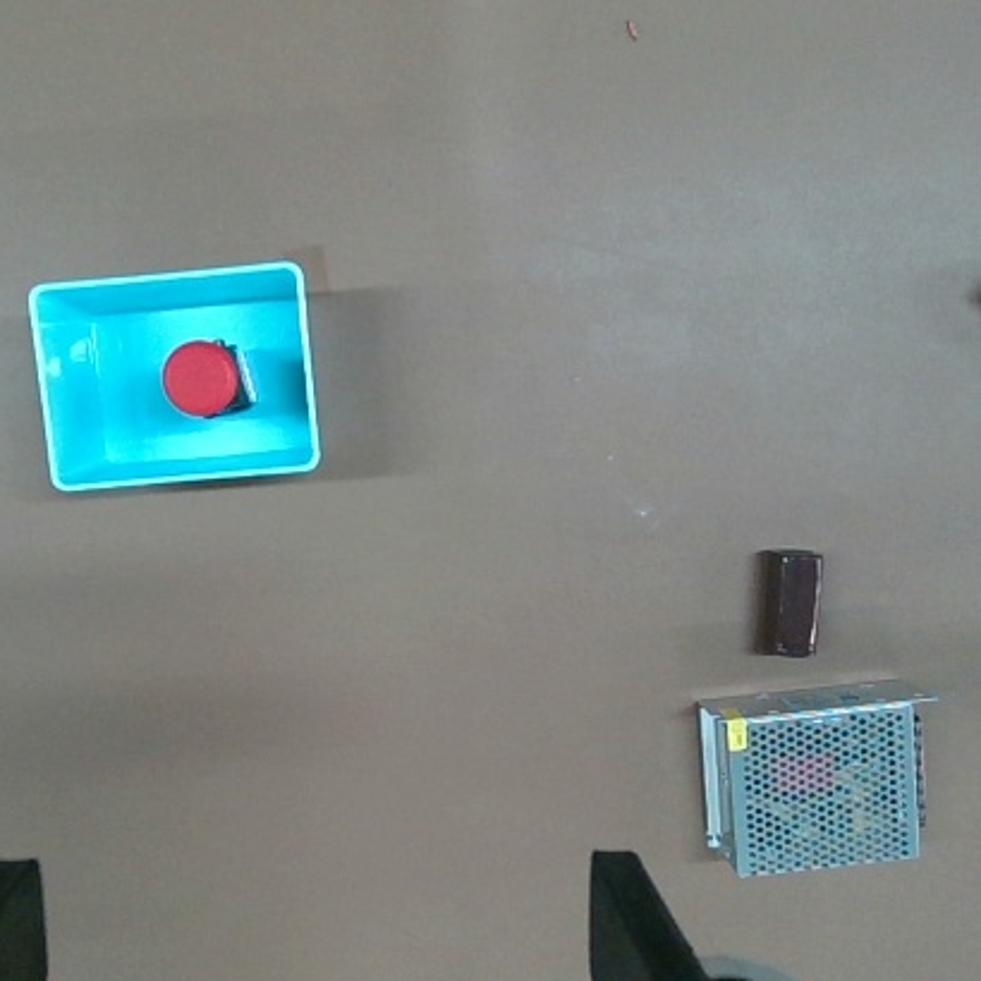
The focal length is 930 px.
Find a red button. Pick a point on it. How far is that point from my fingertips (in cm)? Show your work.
Where the fingertips would meet: pixel (322, 877), depth ≈ 16.4 cm
Red button: pixel (199, 374), depth ≈ 47.5 cm
Forward = object depth - fingertip depth = 47.5 - 16.4 = 31.1 cm
Right of the fingertips ≈ -8.2 cm
Down from the fingertips ≈ -14.0 cm
Straight-line distance = √(forward² + right² + down²) = √(31.1² + (-8.2)² + (-14.0)²) = 35.1 cm
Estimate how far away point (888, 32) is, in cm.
52.1
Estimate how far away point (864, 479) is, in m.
0.555
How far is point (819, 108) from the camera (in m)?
0.527
